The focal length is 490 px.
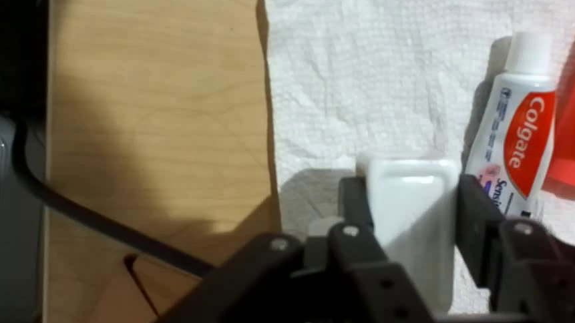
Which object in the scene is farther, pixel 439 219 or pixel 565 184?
pixel 565 184

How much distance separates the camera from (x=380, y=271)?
3.96 inches

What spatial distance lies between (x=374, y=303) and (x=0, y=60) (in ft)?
2.348

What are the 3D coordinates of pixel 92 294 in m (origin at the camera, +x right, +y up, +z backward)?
(-0.084, -0.058, -0.218)

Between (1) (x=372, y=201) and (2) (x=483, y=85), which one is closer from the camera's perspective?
(1) (x=372, y=201)

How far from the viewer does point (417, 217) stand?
0.519 ft

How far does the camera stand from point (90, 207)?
0.209 m

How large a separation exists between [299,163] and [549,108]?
10.3 centimetres

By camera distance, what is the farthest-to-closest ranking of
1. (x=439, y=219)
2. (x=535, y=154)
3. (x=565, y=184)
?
(x=565, y=184), (x=535, y=154), (x=439, y=219)

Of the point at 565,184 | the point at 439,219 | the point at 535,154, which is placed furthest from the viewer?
the point at 565,184

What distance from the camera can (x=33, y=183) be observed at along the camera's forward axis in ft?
0.681

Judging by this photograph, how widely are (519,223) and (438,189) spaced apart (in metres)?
0.034

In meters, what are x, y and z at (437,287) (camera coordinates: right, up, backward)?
(0.050, -0.043, -0.161)

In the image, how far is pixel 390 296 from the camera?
0.304 ft

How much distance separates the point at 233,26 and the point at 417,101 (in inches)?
3.28

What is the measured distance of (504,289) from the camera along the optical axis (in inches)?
4.73

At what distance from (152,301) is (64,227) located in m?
0.048

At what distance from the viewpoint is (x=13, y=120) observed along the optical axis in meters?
0.722

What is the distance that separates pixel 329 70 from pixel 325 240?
94 mm

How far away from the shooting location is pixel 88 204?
20.9 cm

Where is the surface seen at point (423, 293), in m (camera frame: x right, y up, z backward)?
(0.046, -0.045, -0.163)

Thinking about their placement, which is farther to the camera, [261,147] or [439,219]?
[261,147]

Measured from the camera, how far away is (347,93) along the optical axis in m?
0.206
